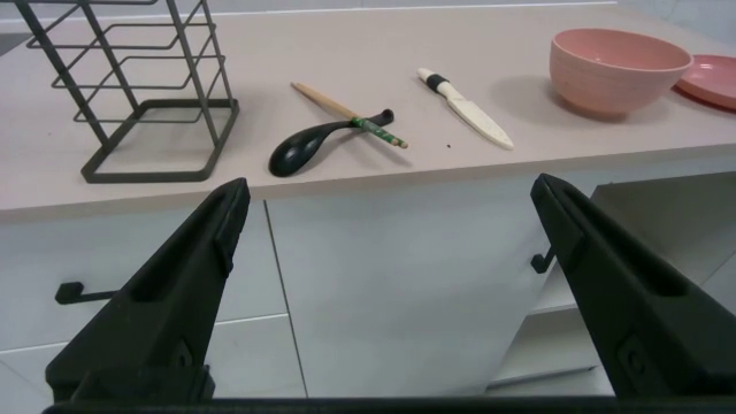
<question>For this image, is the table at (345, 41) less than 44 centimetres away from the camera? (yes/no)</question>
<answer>No</answer>
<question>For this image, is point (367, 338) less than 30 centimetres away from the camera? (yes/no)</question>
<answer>No</answer>
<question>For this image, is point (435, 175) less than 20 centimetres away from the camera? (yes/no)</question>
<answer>No</answer>
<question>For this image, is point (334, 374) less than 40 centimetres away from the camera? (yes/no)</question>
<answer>No</answer>
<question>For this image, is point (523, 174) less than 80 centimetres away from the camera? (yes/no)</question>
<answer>Yes</answer>
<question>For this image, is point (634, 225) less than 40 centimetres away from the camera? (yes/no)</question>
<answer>No</answer>
